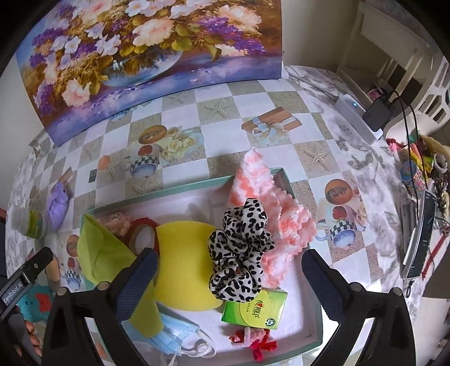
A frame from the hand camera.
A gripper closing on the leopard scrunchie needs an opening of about 50 mm.
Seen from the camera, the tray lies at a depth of 198 mm.
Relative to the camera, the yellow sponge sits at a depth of 165 mm.
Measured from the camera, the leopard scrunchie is 148 mm away.
